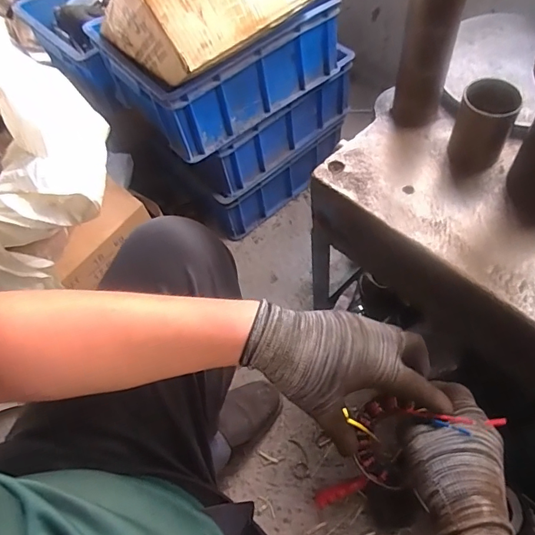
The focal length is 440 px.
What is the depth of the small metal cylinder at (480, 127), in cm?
56.1
